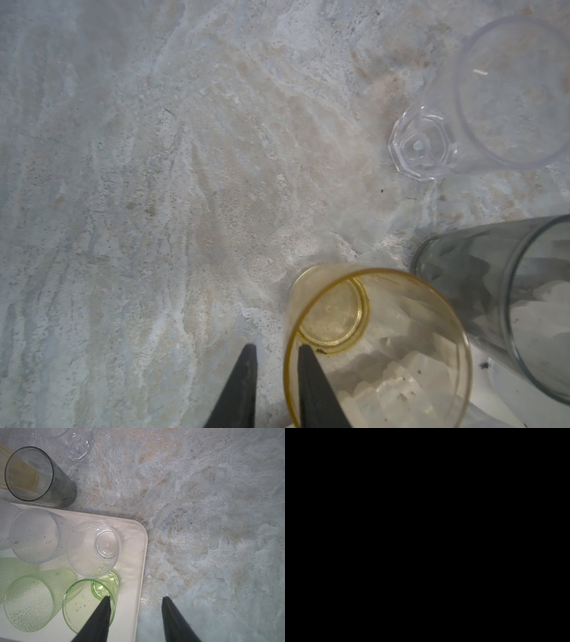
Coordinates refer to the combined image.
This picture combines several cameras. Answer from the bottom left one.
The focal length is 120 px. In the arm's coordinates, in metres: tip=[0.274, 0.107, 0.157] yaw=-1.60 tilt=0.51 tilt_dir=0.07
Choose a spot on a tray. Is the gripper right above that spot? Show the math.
Tray: at (142, 558)
Going straight down, the gripper lands at: (139, 564)
Error right in the image ≈ 0.006 m
Error up in the image ≈ 0.013 m
Image right, in the arm's axes = (cos(yaw), sin(yaw)) = (cos(-1.60), sin(-1.60)) = (-0.029, -1.000)
Image up, in the arm's axes = (-sin(yaw), cos(yaw)) = (1.000, -0.029)
Move = error right × image right + error up × image up = 0.006 × (-0.029, -1.000) + 0.013 × (1.000, -0.029) = (0.013, -0.006) m
Target = tip + move = (0.274, 0.107) + (0.013, -0.006) = (0.287, 0.101) m
Distance to move = √(0.013² + (-0.006)²) = 0.014 m
Lined up (within 0.02 m)? 0.014 < 0.02, so yes
